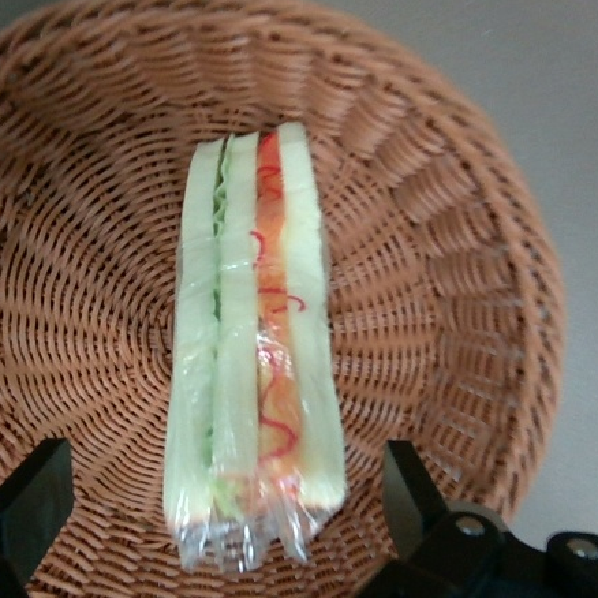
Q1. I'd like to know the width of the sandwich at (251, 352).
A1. 4.8 centimetres

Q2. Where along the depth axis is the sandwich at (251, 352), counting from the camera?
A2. 15.4 centimetres

